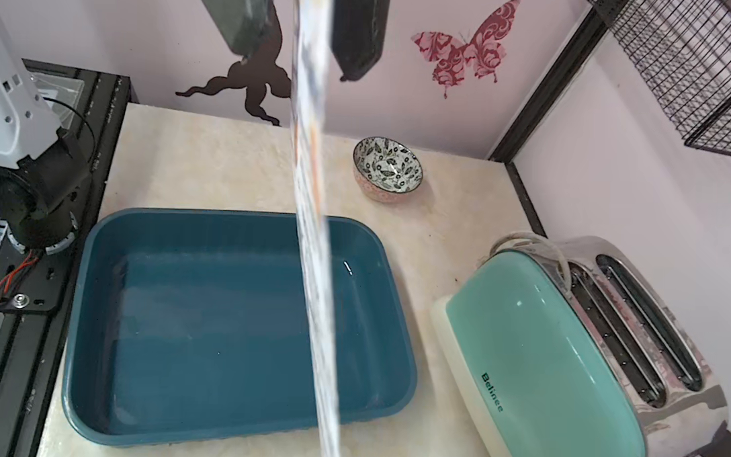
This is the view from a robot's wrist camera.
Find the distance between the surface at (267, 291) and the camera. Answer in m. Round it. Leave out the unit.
0.58
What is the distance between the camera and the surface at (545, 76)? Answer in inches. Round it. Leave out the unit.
34
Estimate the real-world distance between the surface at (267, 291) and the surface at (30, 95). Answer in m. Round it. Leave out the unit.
0.32
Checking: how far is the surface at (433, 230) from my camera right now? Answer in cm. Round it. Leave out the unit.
75
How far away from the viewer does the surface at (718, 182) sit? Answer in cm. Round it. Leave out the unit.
61
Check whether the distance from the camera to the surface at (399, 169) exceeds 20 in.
yes
